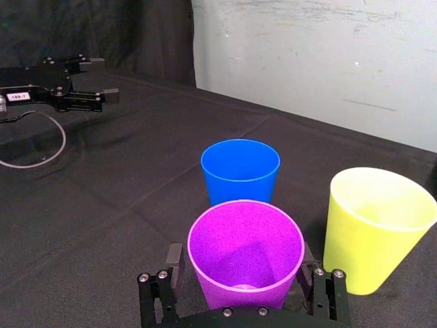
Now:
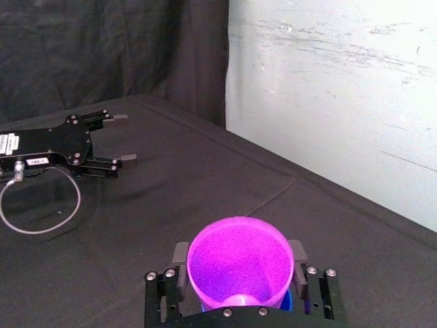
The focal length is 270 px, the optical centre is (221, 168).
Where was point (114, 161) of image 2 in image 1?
[97, 94]
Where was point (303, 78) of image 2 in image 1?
[266, 40]
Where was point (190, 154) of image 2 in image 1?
[166, 107]
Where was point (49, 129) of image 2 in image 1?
[26, 68]
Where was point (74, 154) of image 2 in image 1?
[56, 87]
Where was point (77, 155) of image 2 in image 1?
[59, 88]
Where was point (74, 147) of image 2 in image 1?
[55, 82]
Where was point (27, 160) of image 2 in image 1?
[7, 95]
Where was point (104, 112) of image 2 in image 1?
[80, 56]
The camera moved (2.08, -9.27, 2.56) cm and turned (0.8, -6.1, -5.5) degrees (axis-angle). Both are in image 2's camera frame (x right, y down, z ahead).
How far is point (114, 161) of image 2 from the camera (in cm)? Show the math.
In image 1: (97, 94)
Lens distortion: small
With the camera's turn undone = (97, 94) rotated by (-0.8, 6.1, 5.5) degrees = (138, 91)
Parallax in y = 91 − 161 = -70 px
Pixels from centre = 91 − 168 = -77 px
Depth = (focal length × move down − pixels from centre × move ahead) ÷ parallax = (270 × (-9.27) − (-77) × 2.56) ÷ (-70) = (-2502.9 − (-197.12)) ÷ (-70) = -2305.78 ÷ (-70) = 32.9 cm
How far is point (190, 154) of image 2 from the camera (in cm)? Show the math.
In image 1: (166, 107)
Lens distortion: small
With the camera's turn undone = (166, 107) rotated by (-0.8, 6.1, 5.5) degrees = (201, 108)
Parallax in y = 108 − 154 = -46 px
Pixels from centre = 108 − 168 = -60 px
Depth = (focal length × move down − pixels from centre × move ahead) ÷ parallax = (270 × (-9.27) − (-60) × 2.56) ÷ (-46) = (-2502.9 − (-153.6)) ÷ (-46) = -2349.3 ÷ (-46) = 51.1 cm
